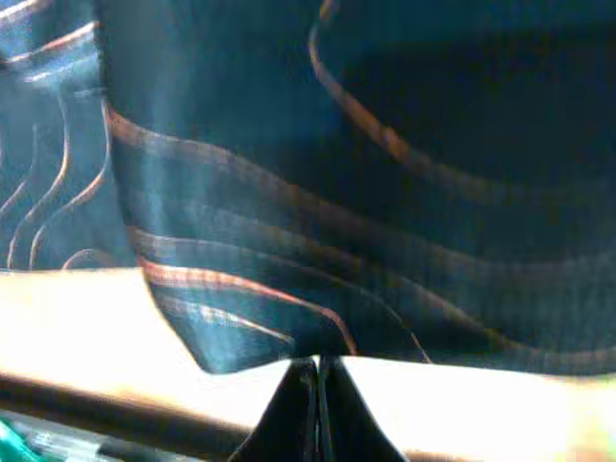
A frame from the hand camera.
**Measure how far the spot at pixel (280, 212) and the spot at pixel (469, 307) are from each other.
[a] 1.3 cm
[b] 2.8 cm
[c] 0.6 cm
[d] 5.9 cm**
[d]

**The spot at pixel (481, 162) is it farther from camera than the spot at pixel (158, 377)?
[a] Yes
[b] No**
[b]

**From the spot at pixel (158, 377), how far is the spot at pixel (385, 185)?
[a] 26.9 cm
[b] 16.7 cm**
[b]

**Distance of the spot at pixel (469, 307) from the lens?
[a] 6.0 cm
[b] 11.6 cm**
[b]

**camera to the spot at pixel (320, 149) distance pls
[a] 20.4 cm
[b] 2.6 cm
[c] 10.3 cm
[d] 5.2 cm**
[c]

